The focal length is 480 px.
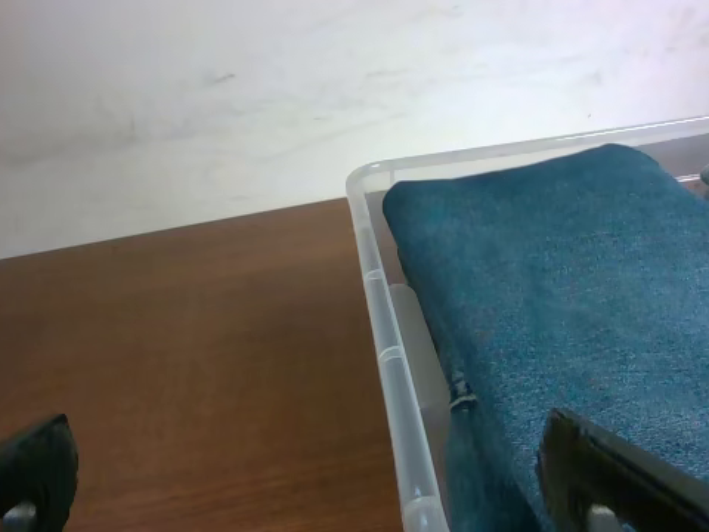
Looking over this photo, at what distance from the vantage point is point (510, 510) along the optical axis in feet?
0.506

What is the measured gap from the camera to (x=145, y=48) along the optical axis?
0.507 m

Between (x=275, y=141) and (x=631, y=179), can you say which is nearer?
(x=631, y=179)

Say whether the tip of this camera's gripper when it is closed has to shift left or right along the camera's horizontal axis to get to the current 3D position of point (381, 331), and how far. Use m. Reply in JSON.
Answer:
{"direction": "right", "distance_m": 0.019}

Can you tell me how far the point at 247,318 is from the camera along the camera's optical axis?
417 mm

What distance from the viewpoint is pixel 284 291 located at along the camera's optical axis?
0.449 metres

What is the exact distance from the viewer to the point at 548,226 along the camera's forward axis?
242 mm

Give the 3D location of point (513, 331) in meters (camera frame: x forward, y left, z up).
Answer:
(0.186, -0.059, -0.025)

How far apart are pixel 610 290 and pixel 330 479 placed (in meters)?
0.177

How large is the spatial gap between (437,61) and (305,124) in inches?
6.77

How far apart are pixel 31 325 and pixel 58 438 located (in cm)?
44.8

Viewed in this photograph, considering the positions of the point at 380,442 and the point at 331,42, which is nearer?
the point at 380,442

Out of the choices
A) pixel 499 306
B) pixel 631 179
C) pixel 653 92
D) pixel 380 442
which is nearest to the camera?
pixel 499 306

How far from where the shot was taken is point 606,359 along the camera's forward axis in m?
0.181

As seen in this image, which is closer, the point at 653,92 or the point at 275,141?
the point at 275,141

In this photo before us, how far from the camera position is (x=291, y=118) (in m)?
0.572

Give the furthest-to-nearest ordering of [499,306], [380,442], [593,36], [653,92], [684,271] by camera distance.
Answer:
[653,92]
[593,36]
[380,442]
[684,271]
[499,306]

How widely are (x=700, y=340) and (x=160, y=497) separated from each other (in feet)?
0.919

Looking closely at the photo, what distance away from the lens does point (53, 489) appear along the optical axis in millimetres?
82

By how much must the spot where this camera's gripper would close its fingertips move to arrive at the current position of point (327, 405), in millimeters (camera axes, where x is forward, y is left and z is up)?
(227, 10, -60)

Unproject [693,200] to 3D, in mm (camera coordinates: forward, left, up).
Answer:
(265, -176, 34)

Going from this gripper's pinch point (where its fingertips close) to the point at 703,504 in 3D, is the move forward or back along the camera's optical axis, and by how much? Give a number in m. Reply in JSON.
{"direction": "back", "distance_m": 0.032}

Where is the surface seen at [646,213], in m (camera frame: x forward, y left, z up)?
(0.252, -0.145, 0.026)

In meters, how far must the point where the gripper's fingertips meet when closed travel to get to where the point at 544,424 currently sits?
0.091

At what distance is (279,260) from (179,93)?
0.231 meters

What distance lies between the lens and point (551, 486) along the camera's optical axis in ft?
0.310

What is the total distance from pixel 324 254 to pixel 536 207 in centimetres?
27.6
